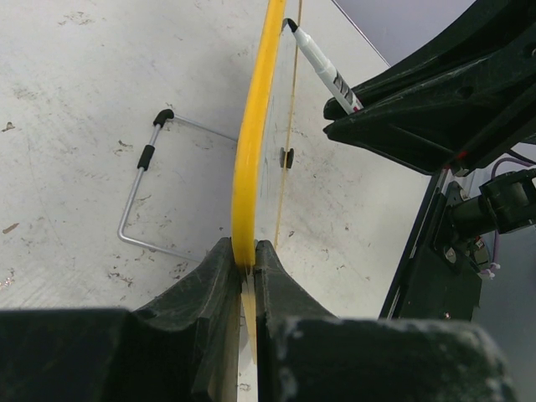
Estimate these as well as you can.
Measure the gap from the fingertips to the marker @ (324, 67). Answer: 116 mm.
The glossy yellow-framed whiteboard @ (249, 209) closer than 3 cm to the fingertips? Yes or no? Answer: No.
